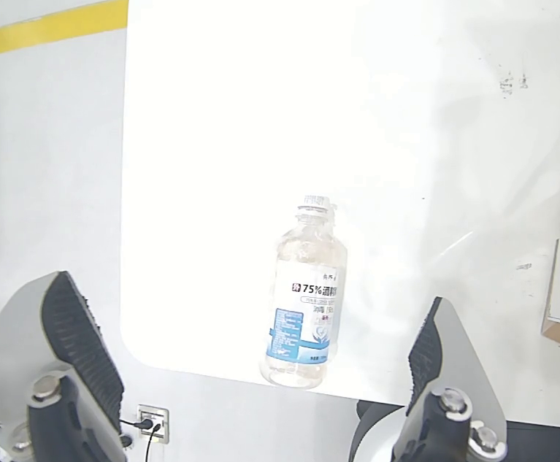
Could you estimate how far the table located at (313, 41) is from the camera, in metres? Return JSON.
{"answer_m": 0.384}

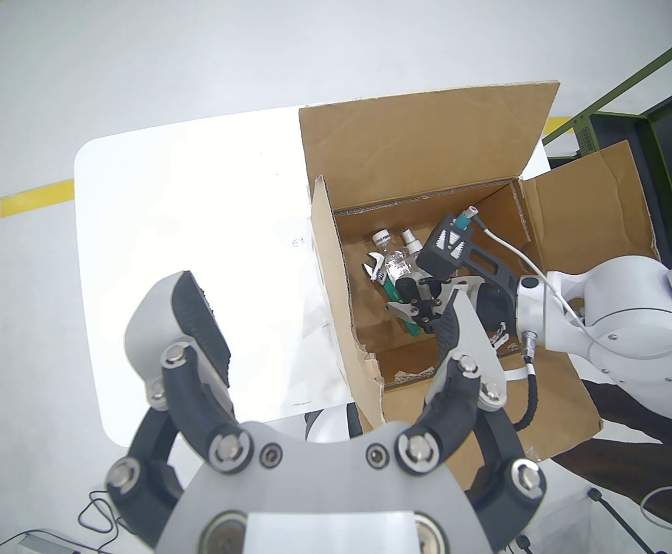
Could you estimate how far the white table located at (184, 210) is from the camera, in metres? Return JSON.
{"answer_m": 0.470}

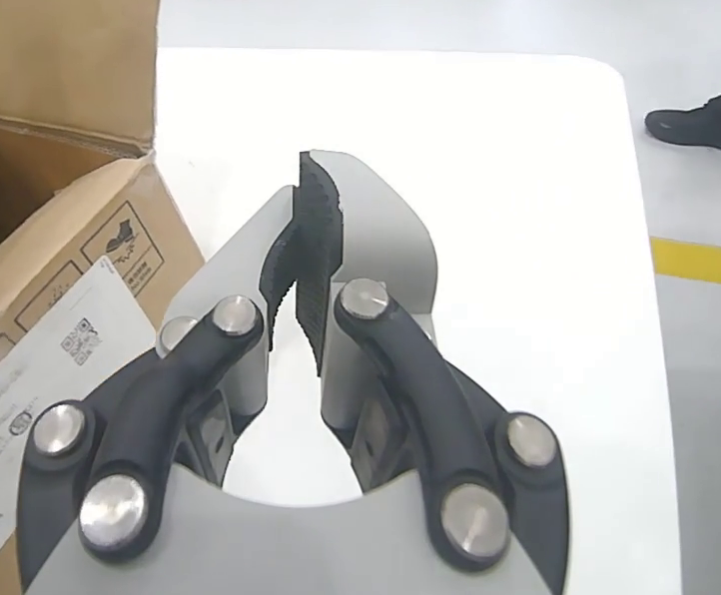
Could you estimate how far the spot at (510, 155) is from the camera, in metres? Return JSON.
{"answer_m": 0.425}

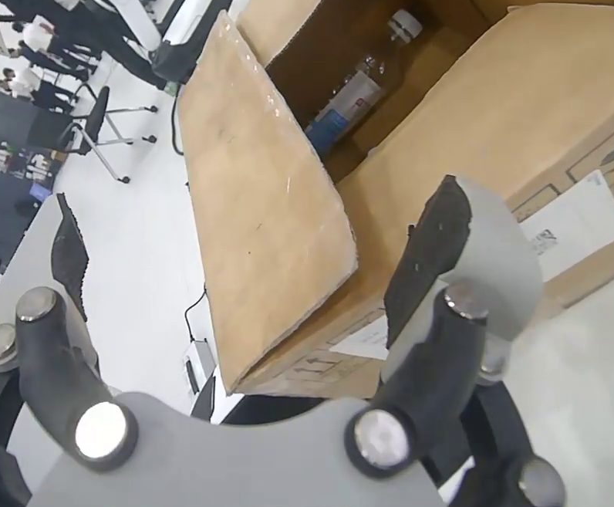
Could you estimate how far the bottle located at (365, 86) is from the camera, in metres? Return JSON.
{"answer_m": 0.332}

